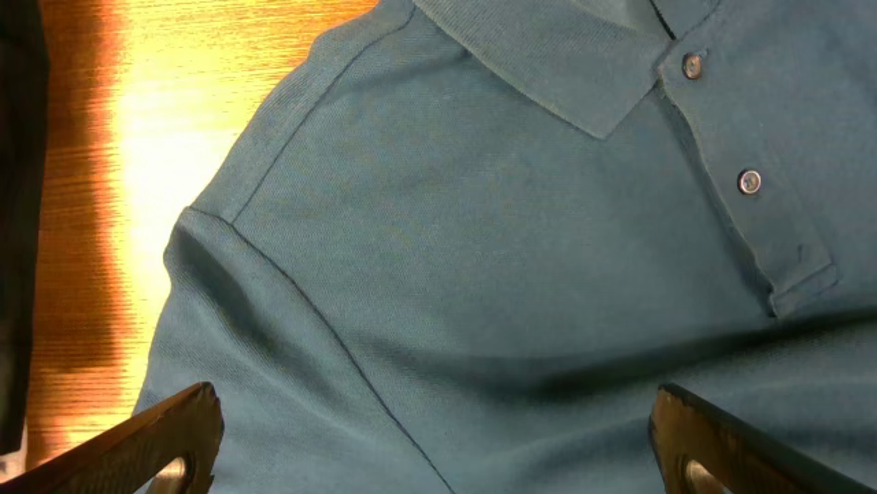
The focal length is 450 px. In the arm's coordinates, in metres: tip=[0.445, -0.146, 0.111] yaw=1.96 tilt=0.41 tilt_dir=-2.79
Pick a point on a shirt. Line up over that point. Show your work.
Shirt: pixel (485, 247)
Spot straight below the gripper: (432, 312)
Error right in the picture ≈ 0.024 m
Error up in the picture ≈ 0.029 m
Picture right, in the arm's axes = (cos(yaw), sin(yaw)) = (cos(1.96), sin(1.96)) = (-0.379, 0.925)
Picture up, in the arm's axes = (-sin(yaw), cos(yaw)) = (-0.925, -0.379)
Move = error right × picture right + error up × picture up = 0.024 × (-0.379, 0.925) + 0.029 × (-0.925, -0.379) = (-0.036, 0.011) m
Goal = tip + move = (0.445, -0.146) + (-0.036, 0.011) = (0.409, -0.135) m
Distance to move = √((-0.036)² + 0.011²) = 0.038 m
Lined up before moving (within 0.02 m)? 0.038 ≥ 0.02, so no
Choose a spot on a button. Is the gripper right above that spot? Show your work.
Button: pixel (750, 179)
Spot straight below the gripper: (432, 312)
Error right in the picture ≈ 0.131 m
Error up in the picture ≈ 0.060 m
Picture right, in the arm's axes = (cos(yaw), sin(yaw)) = (cos(1.96), sin(1.96)) = (-0.379, 0.925)
Picture up, in the arm's axes = (-sin(yaw), cos(yaw)) = (-0.925, -0.379)
Move = error right × picture right + error up × picture up = 0.131 × (-0.379, 0.925) + 0.060 × (-0.925, -0.379) = (-0.105, 0.098) m
Goal = tip + move = (0.445, -0.146) + (-0.105, 0.098) = (0.340, -0.048) m
Distance to move = √((-0.105)² + 0.098²) = 0.144 m
Lined up (within 0.02 m)? 0.144 ≥ 0.02, so no
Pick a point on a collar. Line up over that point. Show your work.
Collar: pixel (573, 50)
Spot straight below the gripper: (432, 312)
Error right in the picture ≈ 0.057 m
Error up in the picture ≈ 0.112 m
Picture right, in the arm's axes = (cos(yaw), sin(yaw)) = (cos(1.96), sin(1.96)) = (-0.379, 0.925)
Picture up, in the arm's axes = (-sin(yaw), cos(yaw)) = (-0.925, -0.379)
Move = error right × picture right + error up × picture up = 0.057 × (-0.379, 0.925) + 0.112 × (-0.925, -0.379) = (-0.125, 0.010) m
Goal = tip + move = (0.445, -0.146) + (-0.125, 0.010) = (0.320, -0.136) m
Distance to move = √((-0.125)² + 0.010²) = 0.125 m
Lined up before moving (within 0.02 m)? 0.125 ≥ 0.02, so no
